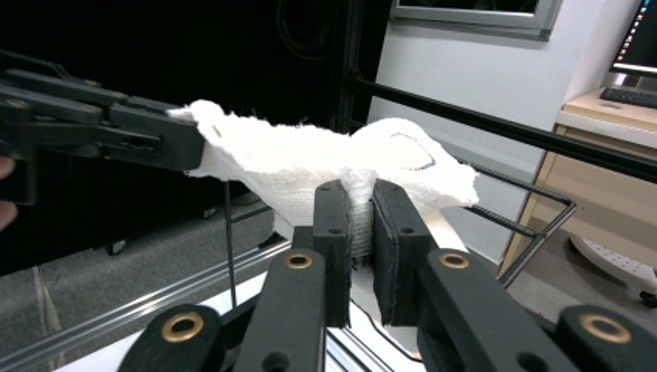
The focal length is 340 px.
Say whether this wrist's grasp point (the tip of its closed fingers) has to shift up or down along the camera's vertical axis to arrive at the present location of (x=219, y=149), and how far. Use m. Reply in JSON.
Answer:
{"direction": "up", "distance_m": 0.024}

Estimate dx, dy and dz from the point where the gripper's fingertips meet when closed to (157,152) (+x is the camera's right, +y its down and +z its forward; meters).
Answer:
(-0.088, -0.022, 0.043)

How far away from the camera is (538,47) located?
105.9cm

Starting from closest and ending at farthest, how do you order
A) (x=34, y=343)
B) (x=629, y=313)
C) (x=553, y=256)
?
(x=34, y=343), (x=629, y=313), (x=553, y=256)

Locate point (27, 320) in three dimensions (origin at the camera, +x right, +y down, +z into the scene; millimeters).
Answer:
(-988, 442, 1100)

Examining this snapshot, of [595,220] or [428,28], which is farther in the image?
[428,28]

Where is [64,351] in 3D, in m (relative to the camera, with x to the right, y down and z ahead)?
(-0.797, 0.500, 1.011)

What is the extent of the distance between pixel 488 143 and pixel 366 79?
0.519m

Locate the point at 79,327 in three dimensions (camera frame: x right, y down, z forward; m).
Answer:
(-0.799, 0.458, 1.076)

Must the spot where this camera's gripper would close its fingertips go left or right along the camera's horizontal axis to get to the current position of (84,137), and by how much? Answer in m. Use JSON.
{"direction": "left", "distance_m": 0.111}

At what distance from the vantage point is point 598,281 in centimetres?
142.5

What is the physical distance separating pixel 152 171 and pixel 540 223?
1.534 m

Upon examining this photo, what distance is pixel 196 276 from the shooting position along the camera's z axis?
1.310 m

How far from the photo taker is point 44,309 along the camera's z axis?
1.140m

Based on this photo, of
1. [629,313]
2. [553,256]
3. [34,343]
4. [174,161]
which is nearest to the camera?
[174,161]

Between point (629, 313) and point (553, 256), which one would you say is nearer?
point (629, 313)

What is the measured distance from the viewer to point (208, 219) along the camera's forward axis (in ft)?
5.414

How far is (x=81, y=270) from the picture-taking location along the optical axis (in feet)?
4.242

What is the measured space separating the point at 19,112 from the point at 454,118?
3.436 ft

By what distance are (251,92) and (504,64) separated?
2.979 feet

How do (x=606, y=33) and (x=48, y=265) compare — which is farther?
(x=48, y=265)

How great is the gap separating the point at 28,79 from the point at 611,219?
4.619 ft

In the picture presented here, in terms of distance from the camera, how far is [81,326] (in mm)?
1081

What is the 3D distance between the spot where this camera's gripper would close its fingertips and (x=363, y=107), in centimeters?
135.3

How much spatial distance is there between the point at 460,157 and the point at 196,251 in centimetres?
117.6

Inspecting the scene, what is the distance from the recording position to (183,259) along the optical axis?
1.397 metres

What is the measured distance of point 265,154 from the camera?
15.7 centimetres
